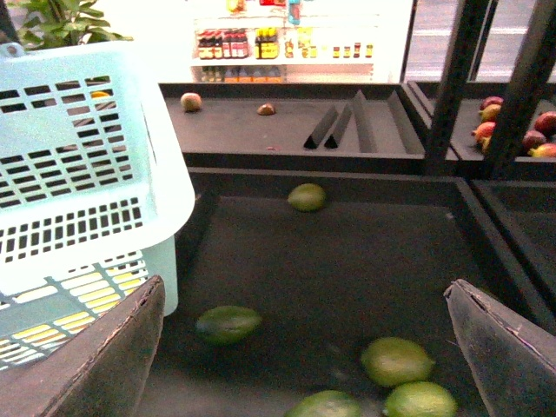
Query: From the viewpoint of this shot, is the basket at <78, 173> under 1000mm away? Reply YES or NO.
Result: YES
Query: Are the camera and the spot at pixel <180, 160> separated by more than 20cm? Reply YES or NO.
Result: YES
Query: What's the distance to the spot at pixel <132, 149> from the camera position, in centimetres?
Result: Depth: 43.3cm.
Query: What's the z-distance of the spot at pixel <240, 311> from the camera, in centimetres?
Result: Its depth is about 51.5cm.
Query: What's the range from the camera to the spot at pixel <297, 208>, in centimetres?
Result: I'd say 82.5cm.
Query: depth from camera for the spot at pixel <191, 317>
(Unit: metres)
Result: It's 0.537m away.
